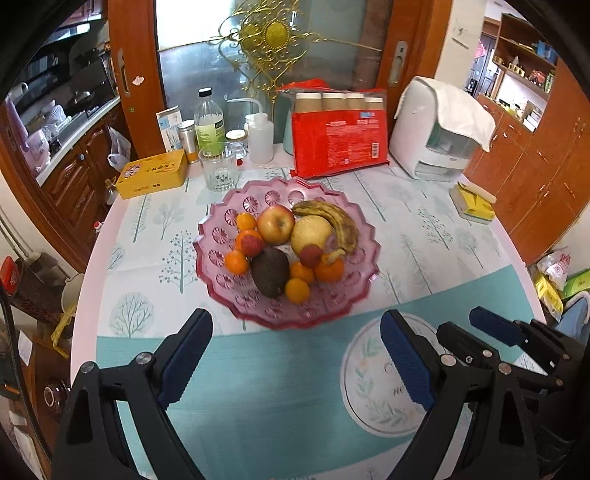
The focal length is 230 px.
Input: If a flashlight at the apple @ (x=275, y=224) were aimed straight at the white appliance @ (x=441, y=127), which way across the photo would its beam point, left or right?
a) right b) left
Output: a)
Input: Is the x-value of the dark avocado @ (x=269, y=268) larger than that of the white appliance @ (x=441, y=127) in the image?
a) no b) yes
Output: a)
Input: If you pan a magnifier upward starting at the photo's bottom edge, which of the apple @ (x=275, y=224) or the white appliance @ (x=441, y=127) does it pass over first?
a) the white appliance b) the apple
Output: b)
